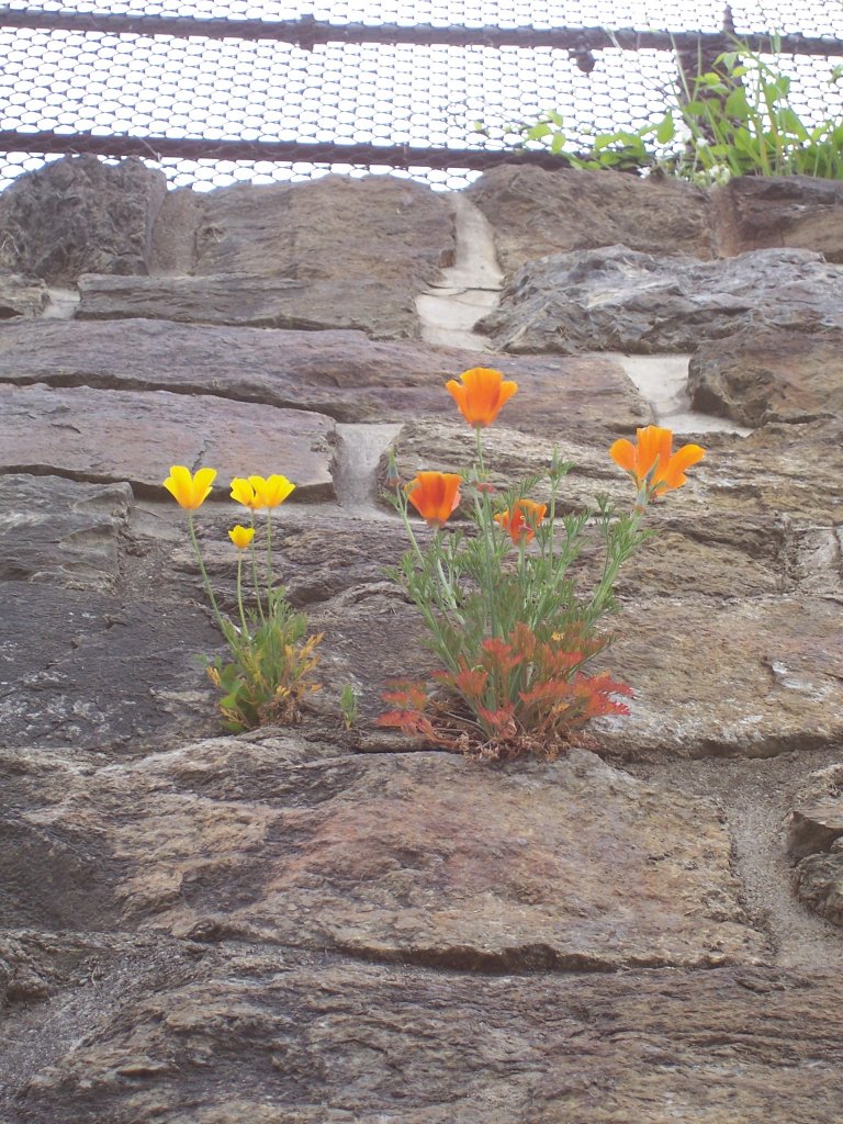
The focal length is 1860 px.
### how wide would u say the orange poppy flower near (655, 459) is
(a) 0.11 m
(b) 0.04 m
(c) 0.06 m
c

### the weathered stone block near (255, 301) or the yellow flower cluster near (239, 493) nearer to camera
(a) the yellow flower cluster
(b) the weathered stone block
a

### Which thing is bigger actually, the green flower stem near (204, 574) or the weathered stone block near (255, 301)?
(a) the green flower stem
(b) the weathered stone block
b

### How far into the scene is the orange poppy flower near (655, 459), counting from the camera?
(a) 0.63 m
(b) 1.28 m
b

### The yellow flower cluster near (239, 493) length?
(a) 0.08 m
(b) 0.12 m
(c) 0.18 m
a

